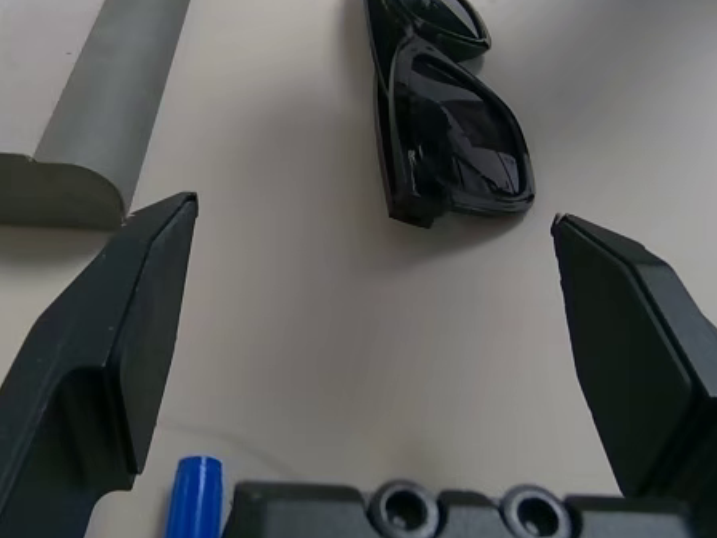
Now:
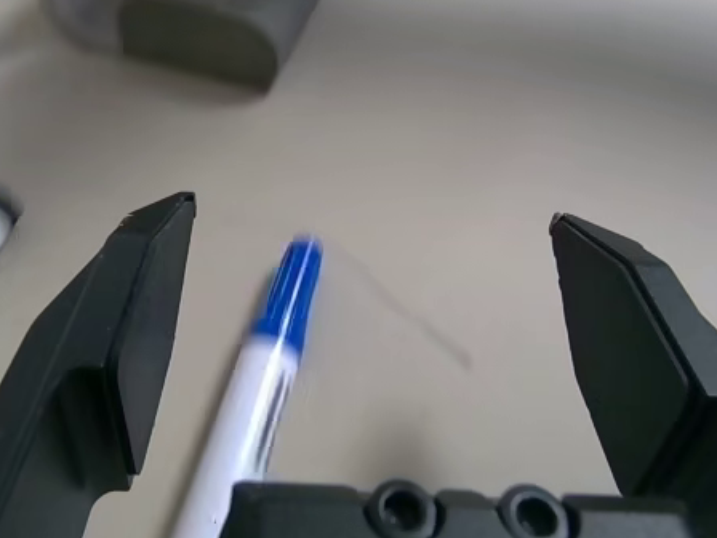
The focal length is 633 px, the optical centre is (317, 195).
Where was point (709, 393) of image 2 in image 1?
on the gripper
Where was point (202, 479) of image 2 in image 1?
out of view
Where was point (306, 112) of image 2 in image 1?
hidden
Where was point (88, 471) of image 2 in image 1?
on the gripper
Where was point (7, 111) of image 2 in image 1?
out of view
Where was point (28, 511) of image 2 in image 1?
on the gripper
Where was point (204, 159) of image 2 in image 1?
hidden
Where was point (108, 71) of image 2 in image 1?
out of view
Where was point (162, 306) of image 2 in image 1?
on the gripper
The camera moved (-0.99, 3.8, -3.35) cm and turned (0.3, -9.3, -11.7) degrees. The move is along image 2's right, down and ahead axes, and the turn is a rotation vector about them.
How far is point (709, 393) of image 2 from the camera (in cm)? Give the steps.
Same point in image 1: it moves with the camera, so can't triangulate
Estimated depth ≈ 7.5 cm
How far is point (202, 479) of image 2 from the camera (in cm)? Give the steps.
Same point in image 1: out of view, so can't triangulate
Estimated depth ≈ 12.8 cm
